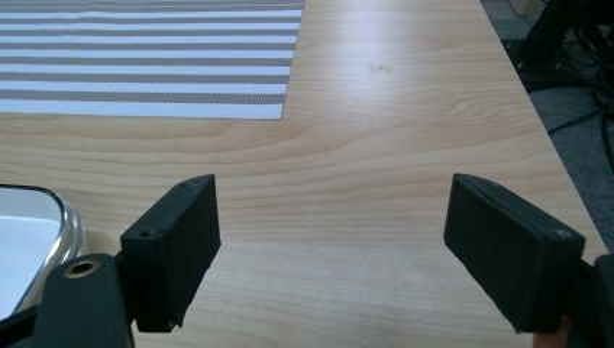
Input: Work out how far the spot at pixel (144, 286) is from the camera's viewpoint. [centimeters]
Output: 6.6 cm from the camera.
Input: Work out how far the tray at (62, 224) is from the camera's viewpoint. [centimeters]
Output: 13.9 cm from the camera.
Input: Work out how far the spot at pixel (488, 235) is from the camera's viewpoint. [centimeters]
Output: 7.6 cm from the camera.
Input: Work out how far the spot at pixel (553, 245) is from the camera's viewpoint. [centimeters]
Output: 6.1 cm from the camera.
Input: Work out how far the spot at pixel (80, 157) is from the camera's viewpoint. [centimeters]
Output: 20.2 cm from the camera.
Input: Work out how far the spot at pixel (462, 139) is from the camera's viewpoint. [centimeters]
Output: 19.4 cm from the camera.
